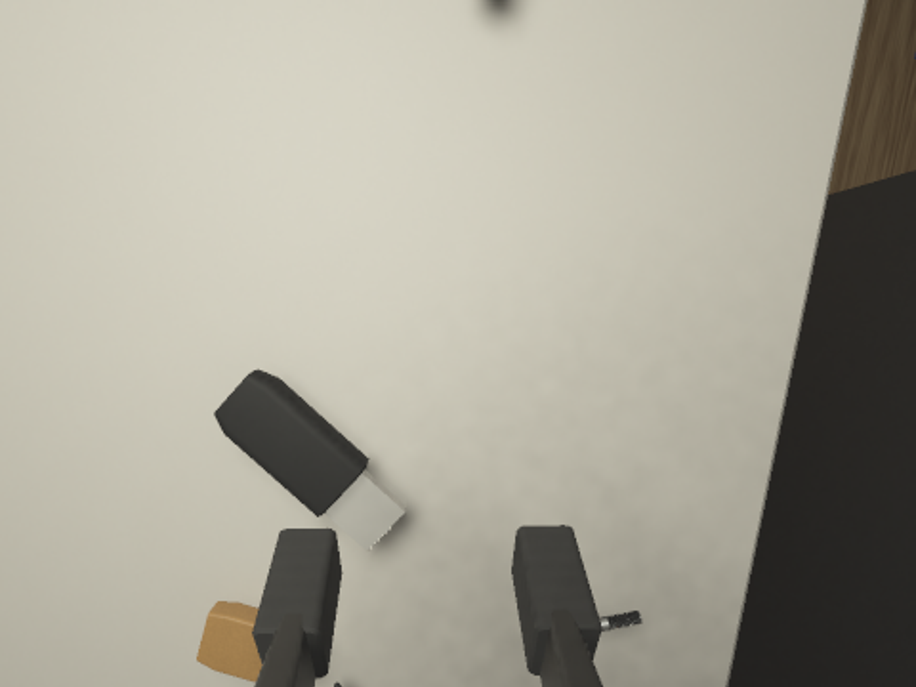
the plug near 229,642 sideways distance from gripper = 5.8 cm to the left.
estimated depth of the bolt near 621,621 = 16.1 cm.
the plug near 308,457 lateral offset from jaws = 3.3 cm to the left.
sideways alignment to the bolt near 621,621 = 5.8 cm to the right.
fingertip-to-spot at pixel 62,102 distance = 16.0 cm.
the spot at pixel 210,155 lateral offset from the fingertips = 6.0 cm to the left.
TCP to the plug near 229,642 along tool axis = 2.8 cm.
